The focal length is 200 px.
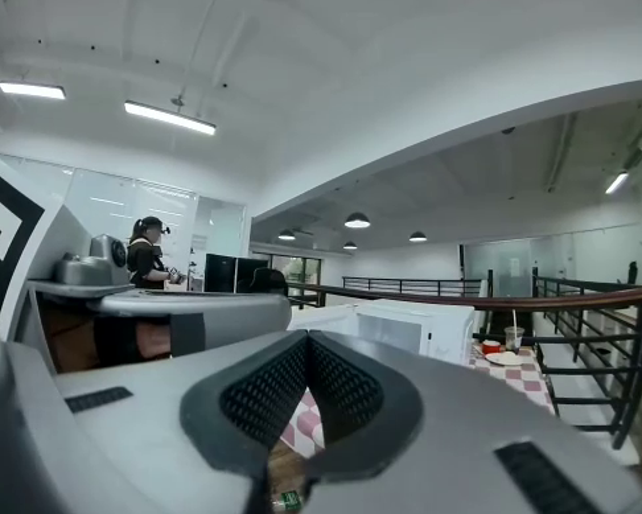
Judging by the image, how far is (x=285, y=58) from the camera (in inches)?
72.71

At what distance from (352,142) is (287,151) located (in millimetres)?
1520

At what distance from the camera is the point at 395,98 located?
1.493 metres

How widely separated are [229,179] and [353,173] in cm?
263.7

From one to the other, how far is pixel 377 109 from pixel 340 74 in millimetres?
1102

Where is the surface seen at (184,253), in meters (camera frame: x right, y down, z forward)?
(-2.294, -0.031, 2.962)

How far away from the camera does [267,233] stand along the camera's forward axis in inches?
238.06

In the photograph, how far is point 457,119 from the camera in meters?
1.089

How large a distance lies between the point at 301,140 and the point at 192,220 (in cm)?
227.3

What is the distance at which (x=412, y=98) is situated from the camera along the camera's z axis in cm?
136.1

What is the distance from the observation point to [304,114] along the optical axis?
267.8cm

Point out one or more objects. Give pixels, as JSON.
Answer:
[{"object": "microwave", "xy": [415, 328]}]

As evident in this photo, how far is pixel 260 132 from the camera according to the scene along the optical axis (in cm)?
323.3

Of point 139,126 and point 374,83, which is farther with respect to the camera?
point 139,126

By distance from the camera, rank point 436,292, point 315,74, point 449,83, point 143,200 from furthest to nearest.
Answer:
1. point 436,292
2. point 143,200
3. point 315,74
4. point 449,83

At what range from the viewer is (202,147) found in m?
3.020

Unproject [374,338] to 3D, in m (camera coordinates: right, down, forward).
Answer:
(0.266, 0.409, 0.959)
